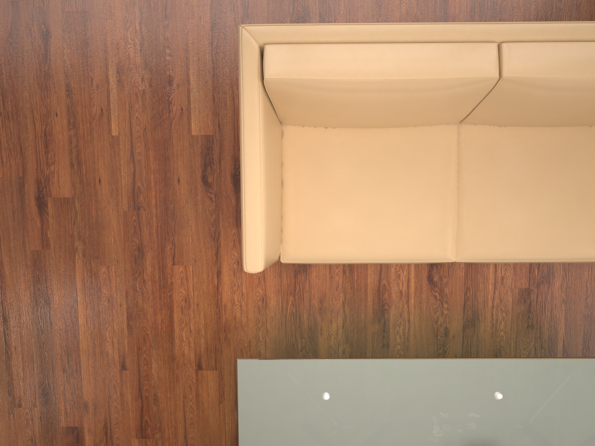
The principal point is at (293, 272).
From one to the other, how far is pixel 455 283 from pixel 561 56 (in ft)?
3.97

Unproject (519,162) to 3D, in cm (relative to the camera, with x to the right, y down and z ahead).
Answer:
(95, -46, 217)

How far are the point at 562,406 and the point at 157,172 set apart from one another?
2144 millimetres

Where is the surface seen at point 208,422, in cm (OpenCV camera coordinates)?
(-45, 80, 273)

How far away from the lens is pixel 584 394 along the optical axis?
83.7 inches

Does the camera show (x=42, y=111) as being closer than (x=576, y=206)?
No

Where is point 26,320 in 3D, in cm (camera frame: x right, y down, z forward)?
(-140, 25, 268)

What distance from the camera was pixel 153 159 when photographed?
8.47ft

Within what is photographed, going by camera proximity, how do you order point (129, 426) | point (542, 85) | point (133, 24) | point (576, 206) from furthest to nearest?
point (129, 426)
point (133, 24)
point (576, 206)
point (542, 85)

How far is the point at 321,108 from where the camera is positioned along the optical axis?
6.29ft

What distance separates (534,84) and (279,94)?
88cm

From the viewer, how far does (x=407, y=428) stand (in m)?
2.15

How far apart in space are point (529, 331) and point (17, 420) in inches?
108

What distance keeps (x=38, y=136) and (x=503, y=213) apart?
2.25 m

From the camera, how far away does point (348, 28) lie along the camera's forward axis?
174 cm

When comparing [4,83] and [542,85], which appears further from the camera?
[4,83]

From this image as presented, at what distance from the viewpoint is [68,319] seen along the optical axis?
8.78 feet

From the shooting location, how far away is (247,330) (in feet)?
8.78

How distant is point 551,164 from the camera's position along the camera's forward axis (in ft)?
7.10

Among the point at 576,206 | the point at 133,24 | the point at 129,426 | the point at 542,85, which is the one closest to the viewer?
the point at 542,85

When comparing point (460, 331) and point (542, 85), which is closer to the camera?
point (542, 85)

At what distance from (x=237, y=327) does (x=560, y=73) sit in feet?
5.90

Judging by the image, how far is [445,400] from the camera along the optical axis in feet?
7.00
